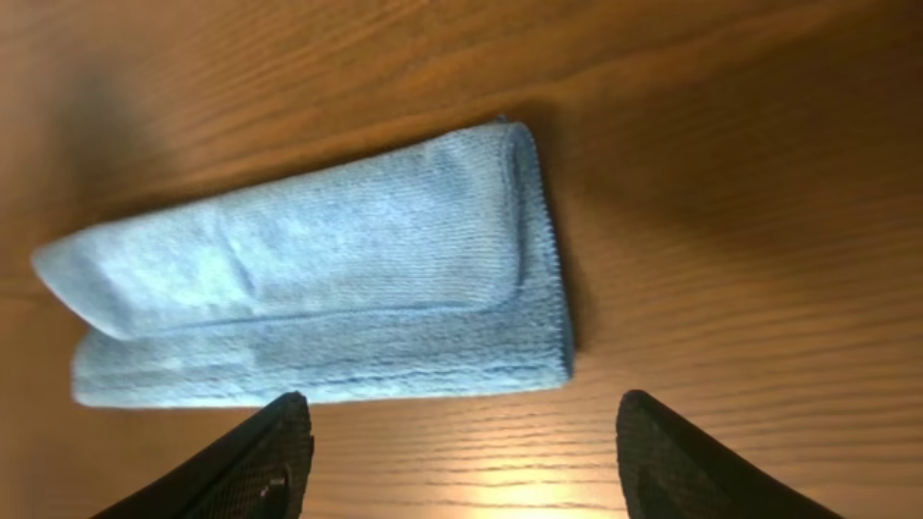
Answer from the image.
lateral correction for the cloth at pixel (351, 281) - left
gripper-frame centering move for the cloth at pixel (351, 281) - 4.9 centimeters left, then 2.8 centimeters down
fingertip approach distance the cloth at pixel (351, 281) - 11.9 centimeters
